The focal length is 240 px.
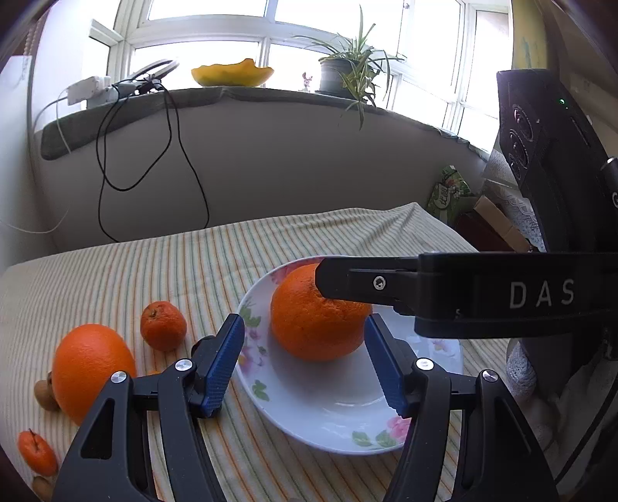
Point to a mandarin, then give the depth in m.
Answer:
(163, 326), 0.146 m

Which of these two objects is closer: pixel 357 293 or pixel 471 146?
pixel 357 293

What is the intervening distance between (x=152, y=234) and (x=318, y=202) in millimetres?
416

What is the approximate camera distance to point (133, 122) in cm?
30.0

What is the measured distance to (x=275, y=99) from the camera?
401 mm

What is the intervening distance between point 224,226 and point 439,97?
1979mm

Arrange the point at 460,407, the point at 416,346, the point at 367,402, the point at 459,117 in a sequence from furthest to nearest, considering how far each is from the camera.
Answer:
the point at 459,117
the point at 416,346
the point at 367,402
the point at 460,407

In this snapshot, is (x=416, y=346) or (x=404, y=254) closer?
(x=416, y=346)

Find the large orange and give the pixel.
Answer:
(316, 316)

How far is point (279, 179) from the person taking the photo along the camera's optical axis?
0.521 meters

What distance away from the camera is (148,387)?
0.062 m

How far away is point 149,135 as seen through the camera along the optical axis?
1.088 ft

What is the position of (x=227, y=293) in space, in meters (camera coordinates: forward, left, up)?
(0.218, 0.074, -0.035)

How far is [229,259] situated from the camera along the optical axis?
0.842 feet

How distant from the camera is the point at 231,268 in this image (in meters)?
0.245

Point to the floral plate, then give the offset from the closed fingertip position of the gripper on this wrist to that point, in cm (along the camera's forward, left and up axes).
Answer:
(328, 424), offset (-1.6, -1.4, -6.4)

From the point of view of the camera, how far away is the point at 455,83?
1262mm

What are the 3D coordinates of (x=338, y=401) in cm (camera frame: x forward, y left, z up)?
(14.2, -2.3, -10.0)

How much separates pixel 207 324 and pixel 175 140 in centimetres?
37.2

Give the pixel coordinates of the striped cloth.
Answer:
(154, 270)

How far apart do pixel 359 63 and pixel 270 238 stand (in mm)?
421
